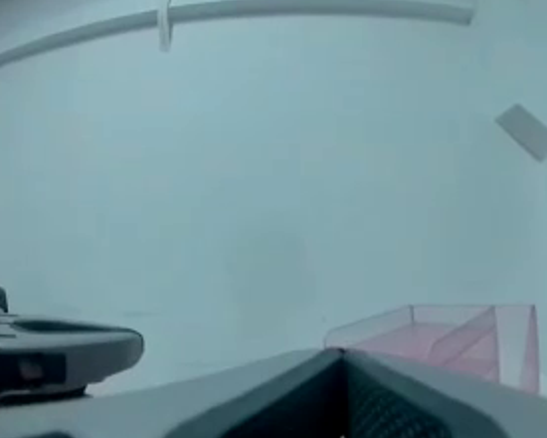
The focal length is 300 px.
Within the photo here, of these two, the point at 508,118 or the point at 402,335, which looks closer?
the point at 402,335

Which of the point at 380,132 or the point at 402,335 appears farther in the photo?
the point at 380,132

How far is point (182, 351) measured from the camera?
88.1 cm

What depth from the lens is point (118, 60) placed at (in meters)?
1.075

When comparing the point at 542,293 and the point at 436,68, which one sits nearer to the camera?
the point at 542,293

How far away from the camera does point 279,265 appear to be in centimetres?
87.5

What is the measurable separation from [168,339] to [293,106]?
0.816 m

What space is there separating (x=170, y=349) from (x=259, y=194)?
1.762 ft

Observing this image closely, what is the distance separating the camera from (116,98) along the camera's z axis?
104.5 cm

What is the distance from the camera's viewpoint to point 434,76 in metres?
0.897

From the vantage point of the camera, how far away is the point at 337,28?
3.212 feet

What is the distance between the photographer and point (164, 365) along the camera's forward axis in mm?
883

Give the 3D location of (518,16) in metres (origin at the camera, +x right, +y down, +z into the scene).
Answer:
(0.854, -0.763, 0.728)

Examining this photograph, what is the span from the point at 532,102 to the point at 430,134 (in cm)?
36.2

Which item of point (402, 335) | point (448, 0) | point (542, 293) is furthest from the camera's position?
point (448, 0)

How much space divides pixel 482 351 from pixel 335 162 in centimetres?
65.3

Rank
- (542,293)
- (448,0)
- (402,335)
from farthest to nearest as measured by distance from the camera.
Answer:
(448,0), (542,293), (402,335)

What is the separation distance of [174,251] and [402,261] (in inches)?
26.89

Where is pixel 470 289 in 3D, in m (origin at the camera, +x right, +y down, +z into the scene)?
(0.586, 0.227, 0.772)

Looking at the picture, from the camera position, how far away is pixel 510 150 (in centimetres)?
81.5

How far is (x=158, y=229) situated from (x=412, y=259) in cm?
77.7

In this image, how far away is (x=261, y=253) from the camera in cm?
88.7

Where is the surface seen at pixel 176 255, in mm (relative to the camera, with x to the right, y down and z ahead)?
(-294, 110, 925)
